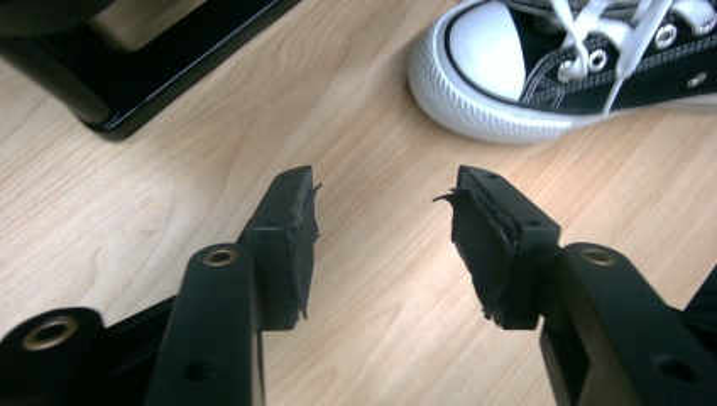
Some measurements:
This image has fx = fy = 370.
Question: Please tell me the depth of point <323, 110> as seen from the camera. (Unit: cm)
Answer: 22.2 cm

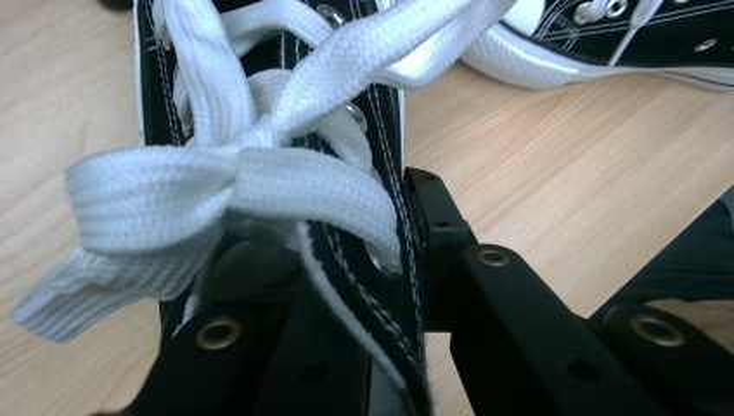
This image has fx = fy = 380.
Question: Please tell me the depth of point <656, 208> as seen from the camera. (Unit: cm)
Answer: 24.7 cm

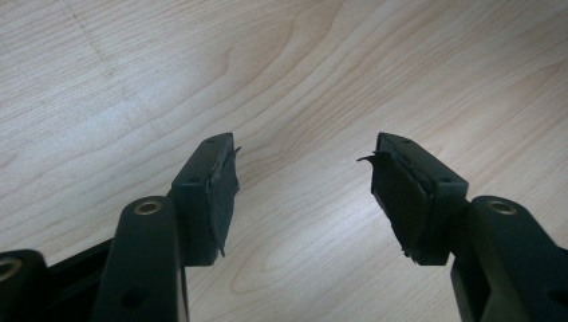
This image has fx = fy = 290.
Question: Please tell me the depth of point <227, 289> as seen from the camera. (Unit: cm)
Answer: 17.0 cm

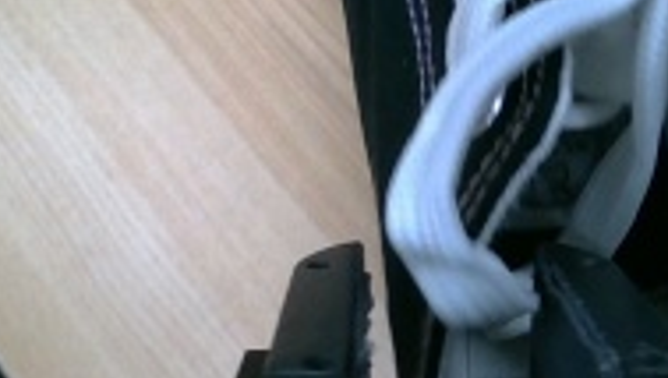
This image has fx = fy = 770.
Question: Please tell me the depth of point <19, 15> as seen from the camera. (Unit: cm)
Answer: 20.4 cm

